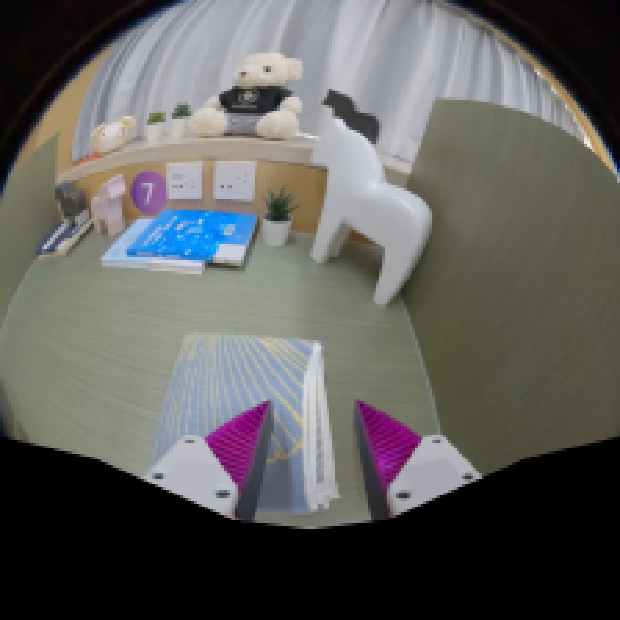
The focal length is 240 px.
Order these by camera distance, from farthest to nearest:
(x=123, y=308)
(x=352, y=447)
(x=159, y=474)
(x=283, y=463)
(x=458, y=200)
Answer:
(x=123, y=308) > (x=458, y=200) > (x=352, y=447) > (x=283, y=463) > (x=159, y=474)

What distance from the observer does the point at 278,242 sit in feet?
1.536

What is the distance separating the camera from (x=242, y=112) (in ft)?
1.226

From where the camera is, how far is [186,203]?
0.459 meters

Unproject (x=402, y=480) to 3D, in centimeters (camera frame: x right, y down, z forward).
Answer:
(3.5, 6.5, 6.9)

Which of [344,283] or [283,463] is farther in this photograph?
[344,283]

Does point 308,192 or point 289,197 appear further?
point 308,192

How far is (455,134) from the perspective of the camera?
0.246 meters

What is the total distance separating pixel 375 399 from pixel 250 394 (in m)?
0.154

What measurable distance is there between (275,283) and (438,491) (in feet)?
1.227

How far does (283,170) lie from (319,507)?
0.538 m

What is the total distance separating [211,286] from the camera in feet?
1.203

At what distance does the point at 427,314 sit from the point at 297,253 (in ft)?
0.889

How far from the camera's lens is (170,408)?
206mm

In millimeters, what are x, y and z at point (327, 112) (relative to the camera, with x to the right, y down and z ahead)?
(56, -632, 579)

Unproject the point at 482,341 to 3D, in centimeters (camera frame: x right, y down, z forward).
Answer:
(19.4, 3.7, 21.9)

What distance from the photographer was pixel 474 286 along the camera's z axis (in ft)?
0.800

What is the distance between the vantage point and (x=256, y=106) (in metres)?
0.366

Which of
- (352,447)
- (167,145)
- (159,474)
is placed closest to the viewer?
(159,474)

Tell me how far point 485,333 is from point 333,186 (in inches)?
12.26

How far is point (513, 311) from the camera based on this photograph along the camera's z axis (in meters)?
0.177

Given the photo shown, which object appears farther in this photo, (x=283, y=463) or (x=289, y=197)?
(x=289, y=197)

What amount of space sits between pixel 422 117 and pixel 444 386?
95.9 centimetres
